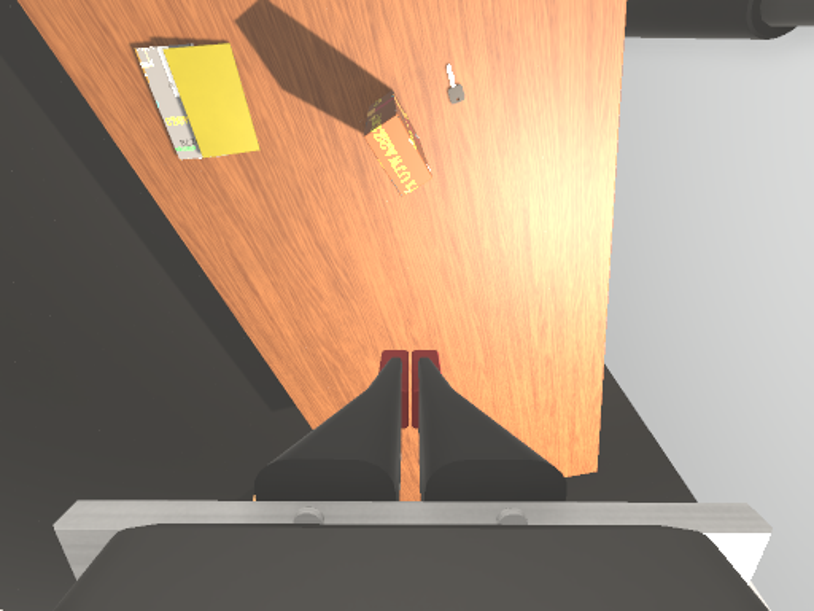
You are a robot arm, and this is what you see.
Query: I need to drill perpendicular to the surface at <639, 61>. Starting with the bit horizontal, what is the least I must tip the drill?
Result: 0°.
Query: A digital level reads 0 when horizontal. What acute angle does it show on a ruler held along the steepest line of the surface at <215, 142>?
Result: 14°.
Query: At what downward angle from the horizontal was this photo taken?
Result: 54°.
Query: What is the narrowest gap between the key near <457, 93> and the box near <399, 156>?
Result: 5.9 cm.
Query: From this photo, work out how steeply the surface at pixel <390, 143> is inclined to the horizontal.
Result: 0°.
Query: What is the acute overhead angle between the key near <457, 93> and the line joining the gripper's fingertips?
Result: 69°.
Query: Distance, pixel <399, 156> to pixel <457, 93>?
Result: 20.3 cm.
